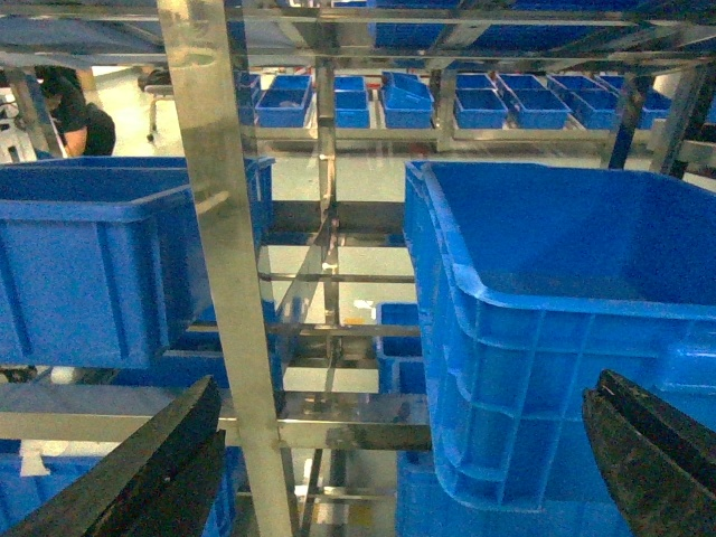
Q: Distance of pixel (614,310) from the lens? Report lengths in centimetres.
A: 23.2 centimetres.
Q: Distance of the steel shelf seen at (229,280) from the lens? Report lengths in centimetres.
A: 33.1 centimetres.
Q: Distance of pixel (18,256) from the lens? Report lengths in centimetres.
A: 42.2 centimetres.
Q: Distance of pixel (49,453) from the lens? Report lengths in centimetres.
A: 62.9 centimetres.
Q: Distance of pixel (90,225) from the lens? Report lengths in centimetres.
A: 40.7 centimetres.
